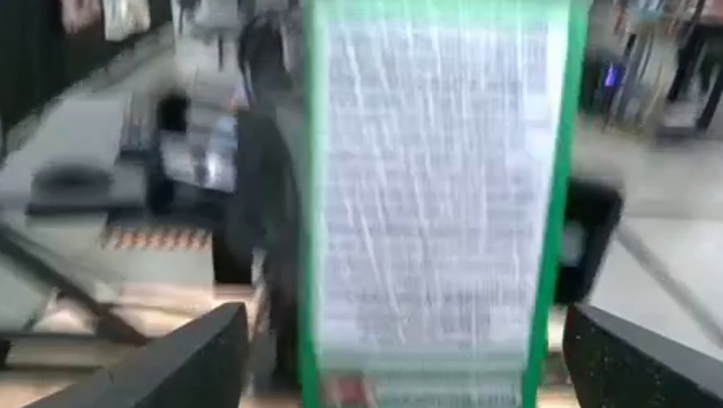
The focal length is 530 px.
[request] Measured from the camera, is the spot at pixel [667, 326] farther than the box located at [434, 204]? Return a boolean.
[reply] True
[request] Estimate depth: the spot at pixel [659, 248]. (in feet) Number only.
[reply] 9
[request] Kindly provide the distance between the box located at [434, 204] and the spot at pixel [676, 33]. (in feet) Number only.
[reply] 15
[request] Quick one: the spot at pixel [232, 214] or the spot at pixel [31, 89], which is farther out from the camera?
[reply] spot at pixel [31, 89]
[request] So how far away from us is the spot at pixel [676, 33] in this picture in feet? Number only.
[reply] 13
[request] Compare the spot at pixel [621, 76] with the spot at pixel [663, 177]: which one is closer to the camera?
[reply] spot at pixel [663, 177]
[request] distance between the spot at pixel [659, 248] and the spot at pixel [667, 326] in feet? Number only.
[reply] 2
